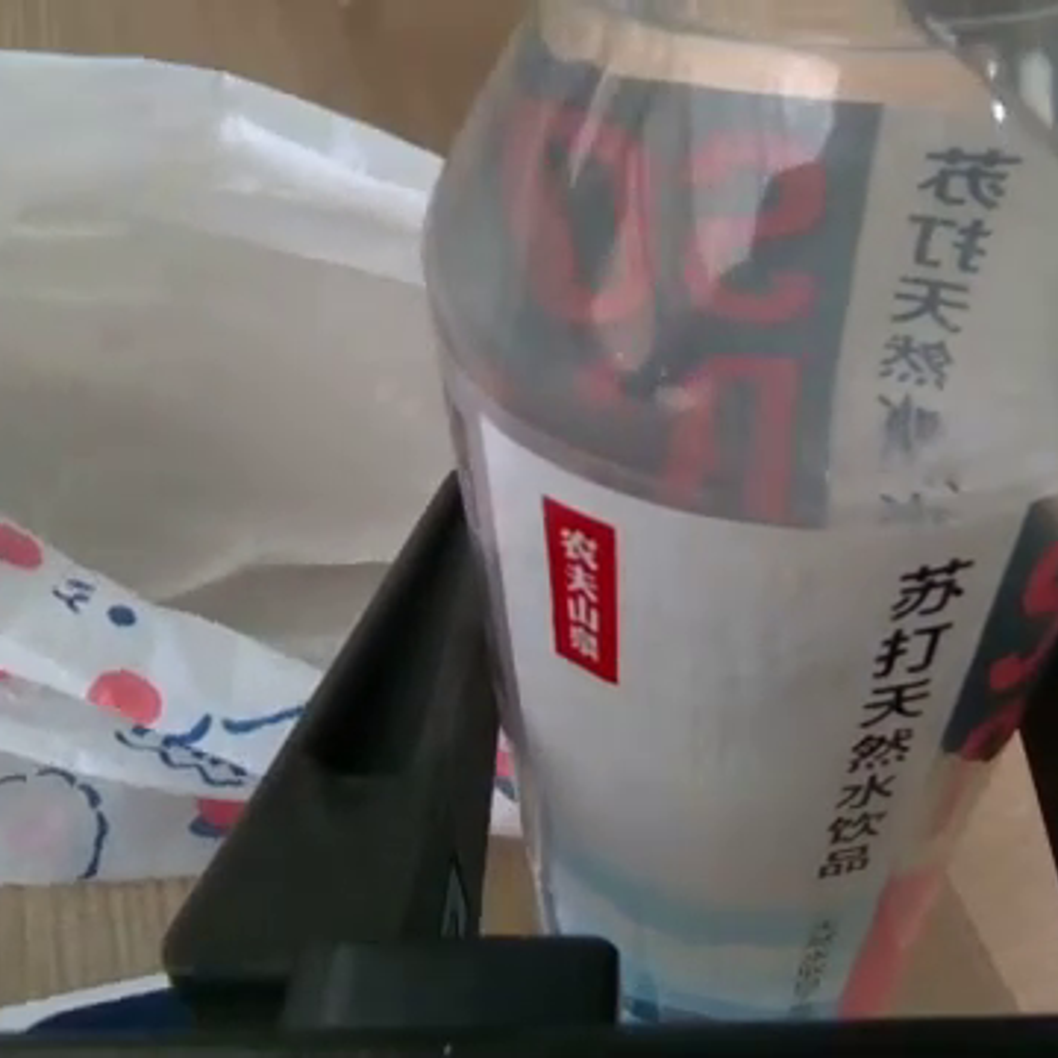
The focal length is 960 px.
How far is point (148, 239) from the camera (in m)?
0.297
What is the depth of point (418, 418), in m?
0.355
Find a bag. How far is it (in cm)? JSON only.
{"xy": [45, 501], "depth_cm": 28.9}
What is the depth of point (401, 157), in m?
0.315
